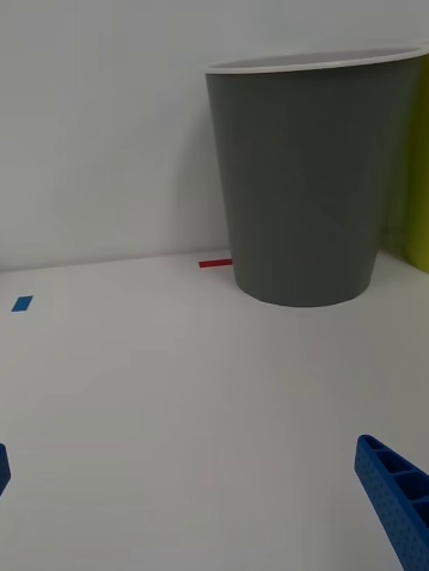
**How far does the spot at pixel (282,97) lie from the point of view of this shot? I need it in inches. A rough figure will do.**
16in

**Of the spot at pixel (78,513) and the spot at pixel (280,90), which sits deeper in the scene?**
the spot at pixel (280,90)

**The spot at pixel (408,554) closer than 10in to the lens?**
yep

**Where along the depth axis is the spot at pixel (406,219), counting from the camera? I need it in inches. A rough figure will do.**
23in

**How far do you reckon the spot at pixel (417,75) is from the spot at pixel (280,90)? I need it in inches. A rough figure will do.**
5in

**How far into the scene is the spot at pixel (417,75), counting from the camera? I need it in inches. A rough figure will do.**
17in

